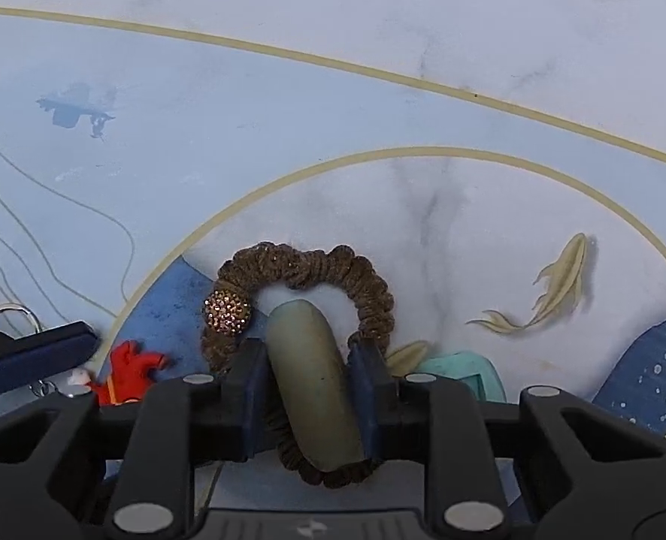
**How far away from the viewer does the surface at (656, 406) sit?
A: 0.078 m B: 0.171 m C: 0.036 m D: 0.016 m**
B: 0.171 m

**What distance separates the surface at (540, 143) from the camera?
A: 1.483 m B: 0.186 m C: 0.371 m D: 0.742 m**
B: 0.186 m

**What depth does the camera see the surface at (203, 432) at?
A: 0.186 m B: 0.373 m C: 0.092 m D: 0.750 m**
C: 0.092 m

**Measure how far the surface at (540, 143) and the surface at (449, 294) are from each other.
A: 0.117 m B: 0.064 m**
B: 0.064 m

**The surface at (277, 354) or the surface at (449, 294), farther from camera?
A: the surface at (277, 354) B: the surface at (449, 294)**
B: the surface at (449, 294)

